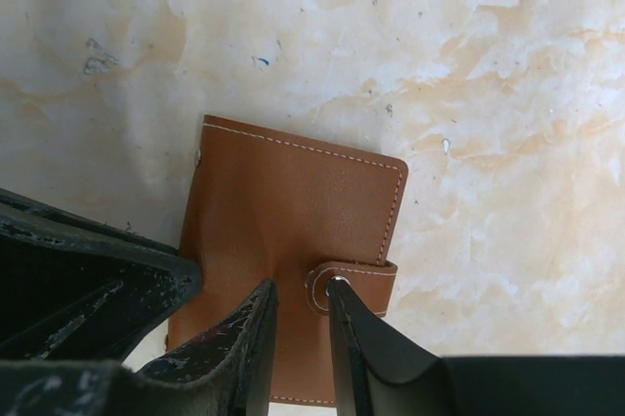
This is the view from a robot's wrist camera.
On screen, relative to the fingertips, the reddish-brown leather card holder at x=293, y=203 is higher.
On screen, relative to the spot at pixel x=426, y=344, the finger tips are higher.
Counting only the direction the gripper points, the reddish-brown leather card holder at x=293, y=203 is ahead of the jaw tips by 3 centimeters.
